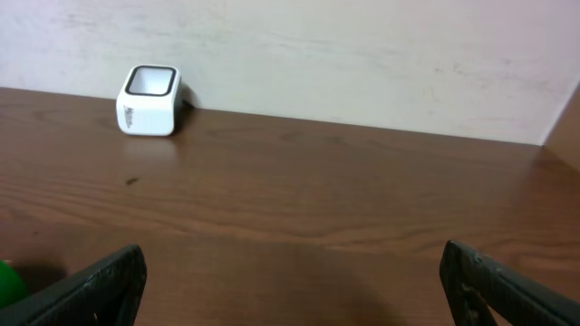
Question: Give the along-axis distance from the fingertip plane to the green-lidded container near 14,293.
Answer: ~3 in

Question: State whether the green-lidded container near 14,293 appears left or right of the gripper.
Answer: left

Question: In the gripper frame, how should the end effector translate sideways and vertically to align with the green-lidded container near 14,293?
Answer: 8 in left; 4 in down

